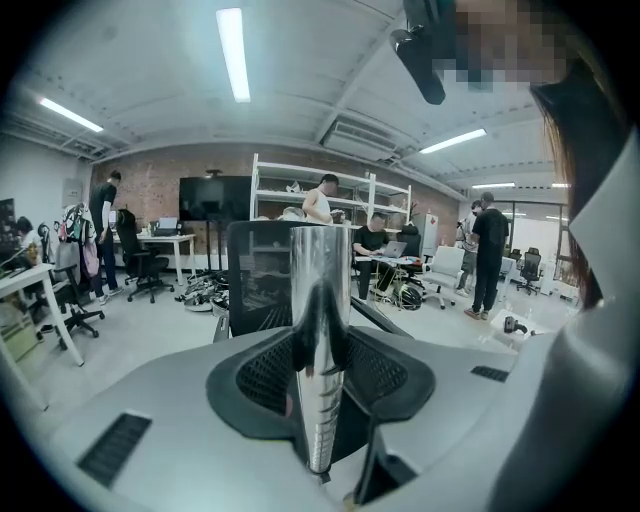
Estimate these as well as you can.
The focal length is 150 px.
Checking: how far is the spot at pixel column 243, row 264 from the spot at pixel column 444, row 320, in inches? 94 in
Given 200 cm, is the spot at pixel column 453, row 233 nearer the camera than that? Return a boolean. False
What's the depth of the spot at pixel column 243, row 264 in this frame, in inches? 21 in
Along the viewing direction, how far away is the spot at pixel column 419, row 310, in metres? 1.87 m
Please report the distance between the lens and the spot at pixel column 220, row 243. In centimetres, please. 246 cm
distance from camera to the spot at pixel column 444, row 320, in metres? 1.60 m
